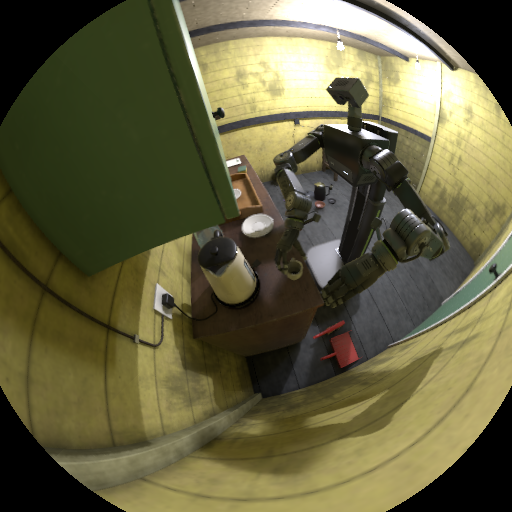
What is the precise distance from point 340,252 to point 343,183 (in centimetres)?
170.8

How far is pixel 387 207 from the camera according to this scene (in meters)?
1.868

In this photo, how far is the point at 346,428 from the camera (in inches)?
7.29

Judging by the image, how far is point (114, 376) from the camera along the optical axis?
0.181 m

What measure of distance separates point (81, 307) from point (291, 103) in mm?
2829

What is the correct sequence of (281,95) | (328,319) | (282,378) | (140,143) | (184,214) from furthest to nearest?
(281,95) > (328,319) > (282,378) > (184,214) > (140,143)

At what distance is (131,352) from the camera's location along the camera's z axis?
254 millimetres

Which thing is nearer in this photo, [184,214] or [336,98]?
[184,214]

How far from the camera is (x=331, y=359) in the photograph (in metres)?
1.045

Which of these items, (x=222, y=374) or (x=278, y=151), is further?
(x=278, y=151)

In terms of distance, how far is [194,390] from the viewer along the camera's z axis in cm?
40.3

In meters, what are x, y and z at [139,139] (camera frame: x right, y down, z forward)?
(-0.106, -0.106, 0.107)

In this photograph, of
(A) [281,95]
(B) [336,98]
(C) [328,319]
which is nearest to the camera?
(B) [336,98]

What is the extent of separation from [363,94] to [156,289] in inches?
37.36

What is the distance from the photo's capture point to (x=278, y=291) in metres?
0.604

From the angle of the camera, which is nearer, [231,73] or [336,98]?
[336,98]

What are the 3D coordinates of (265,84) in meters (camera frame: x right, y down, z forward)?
(0.125, -2.250, 1.467)

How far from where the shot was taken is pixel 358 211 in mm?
873

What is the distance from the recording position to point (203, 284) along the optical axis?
0.681 metres

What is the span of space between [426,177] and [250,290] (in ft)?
10.449

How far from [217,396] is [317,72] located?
3405mm

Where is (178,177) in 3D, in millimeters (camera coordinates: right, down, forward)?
(-78, -79, 149)

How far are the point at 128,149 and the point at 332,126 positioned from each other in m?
0.785
